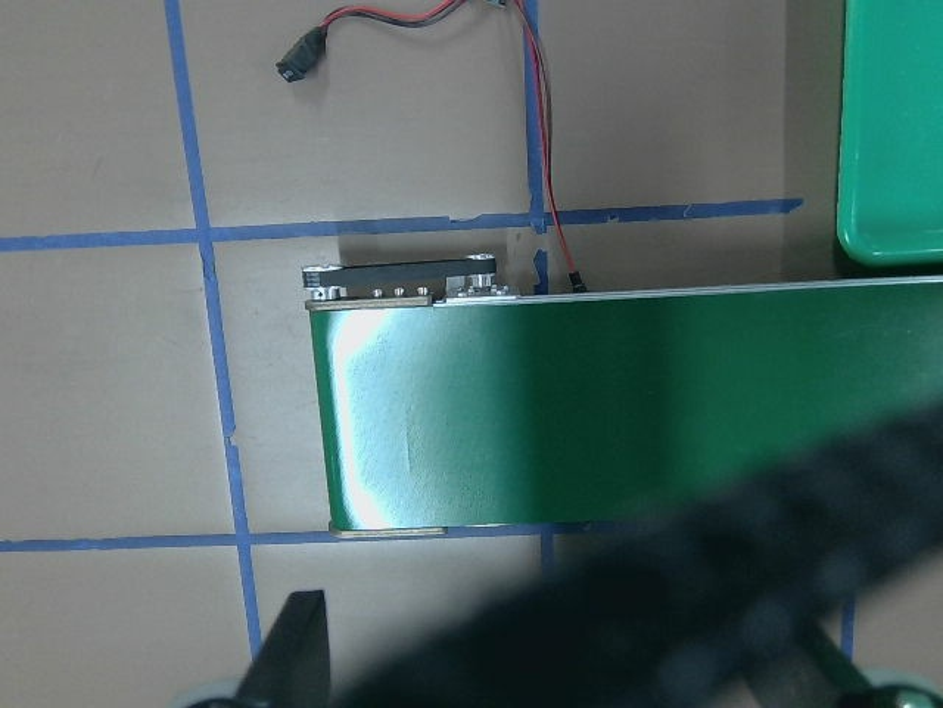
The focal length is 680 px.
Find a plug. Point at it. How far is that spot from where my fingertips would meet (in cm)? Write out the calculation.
Where the fingertips would meet: at (528, 602), depth ≈ 16.0 cm
Plug: at (302, 58), depth ≈ 44.6 cm
Ahead = object depth − fingertip depth = 44.6 − 16.0 = 28.6 cm
Right of the fingertips ≈ -12.5 cm
Down from the fingertips ≈ -25.2 cm
Distance = √(ahead² + right² + down²) = √(28.6² + (-12.5)² + (-25.2)²) = 40.1 cm
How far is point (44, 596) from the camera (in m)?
0.554
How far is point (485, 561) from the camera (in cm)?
54.0
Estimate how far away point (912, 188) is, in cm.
47.2
